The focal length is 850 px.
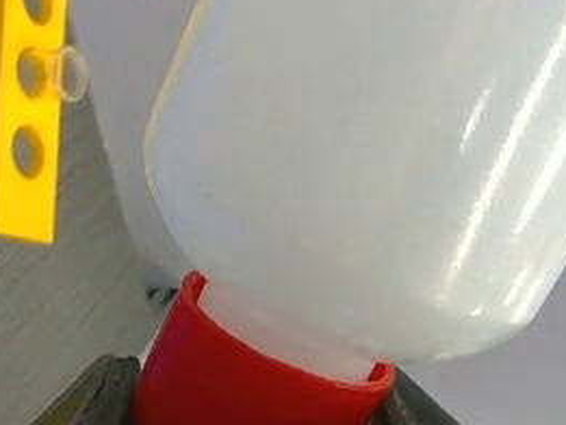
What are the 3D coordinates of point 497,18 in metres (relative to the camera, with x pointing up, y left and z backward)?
(0.020, -0.022, -0.089)

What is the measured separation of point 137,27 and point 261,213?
48.5cm

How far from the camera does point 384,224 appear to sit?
0.09m

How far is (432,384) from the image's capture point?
0.67 meters

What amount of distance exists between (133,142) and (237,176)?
1.684 feet

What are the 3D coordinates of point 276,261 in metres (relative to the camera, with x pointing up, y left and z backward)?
(-0.006, 0.001, -0.097)

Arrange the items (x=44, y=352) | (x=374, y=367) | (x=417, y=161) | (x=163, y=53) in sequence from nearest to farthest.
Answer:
1. (x=417, y=161)
2. (x=374, y=367)
3. (x=44, y=352)
4. (x=163, y=53)

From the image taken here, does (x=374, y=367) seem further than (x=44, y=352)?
No

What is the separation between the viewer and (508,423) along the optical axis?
0.67m

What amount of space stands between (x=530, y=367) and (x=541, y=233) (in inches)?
22.40

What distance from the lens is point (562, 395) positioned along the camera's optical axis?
640 millimetres

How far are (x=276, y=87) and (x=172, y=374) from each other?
0.04 meters

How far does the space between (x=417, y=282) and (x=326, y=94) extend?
0.02 m

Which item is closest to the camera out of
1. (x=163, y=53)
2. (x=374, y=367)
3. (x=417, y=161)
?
(x=417, y=161)

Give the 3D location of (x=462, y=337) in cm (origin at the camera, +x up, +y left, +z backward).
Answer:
(-1.5, -2.1, -10.0)

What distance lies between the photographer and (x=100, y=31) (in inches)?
21.94

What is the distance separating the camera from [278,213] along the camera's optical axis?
0.10 meters

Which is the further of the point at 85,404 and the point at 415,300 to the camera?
the point at 85,404

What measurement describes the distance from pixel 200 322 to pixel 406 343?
1.08 inches

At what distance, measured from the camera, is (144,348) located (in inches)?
23.95

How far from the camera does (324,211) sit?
94 millimetres

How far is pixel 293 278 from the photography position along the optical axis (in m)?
0.10

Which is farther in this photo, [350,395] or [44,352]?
[44,352]
